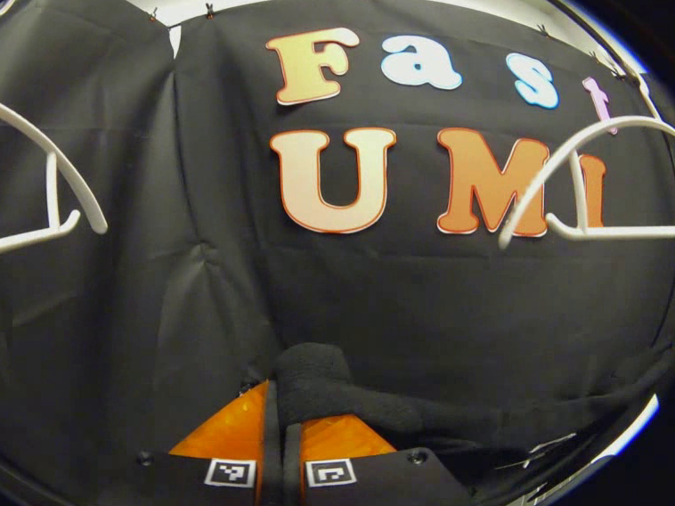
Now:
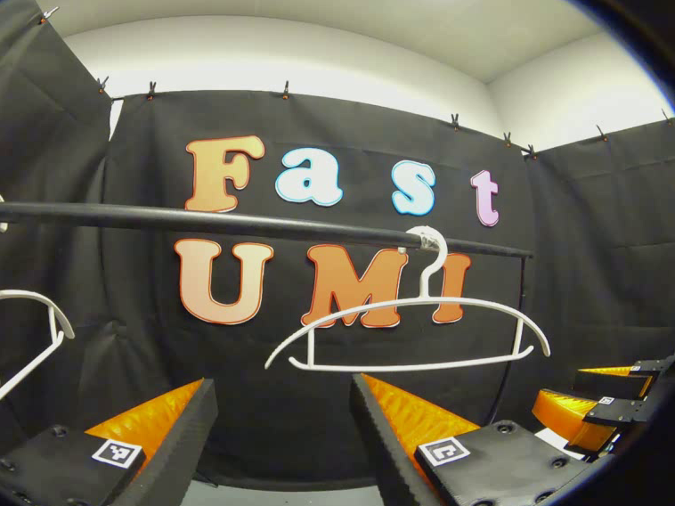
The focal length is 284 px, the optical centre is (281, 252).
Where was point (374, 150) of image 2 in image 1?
[480, 41]
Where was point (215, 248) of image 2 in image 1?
[322, 139]
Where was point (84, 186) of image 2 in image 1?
[152, 100]
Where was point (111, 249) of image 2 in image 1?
[193, 161]
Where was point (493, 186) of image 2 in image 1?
[603, 95]
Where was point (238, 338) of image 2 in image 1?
[358, 251]
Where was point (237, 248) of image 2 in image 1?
[350, 135]
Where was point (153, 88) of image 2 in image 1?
[211, 8]
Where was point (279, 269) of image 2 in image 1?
[404, 159]
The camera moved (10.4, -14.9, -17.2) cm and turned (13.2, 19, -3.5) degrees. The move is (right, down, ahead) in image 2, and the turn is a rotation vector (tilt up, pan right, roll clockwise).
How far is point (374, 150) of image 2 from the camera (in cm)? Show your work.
In image 1: (480, 41)
Lens distortion: too large to triangulate
Estimated depth ≈ 98.6 cm
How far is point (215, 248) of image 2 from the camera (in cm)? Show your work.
In image 1: (322, 139)
Lens distortion: too large to triangulate
Estimated depth ≈ 93.7 cm
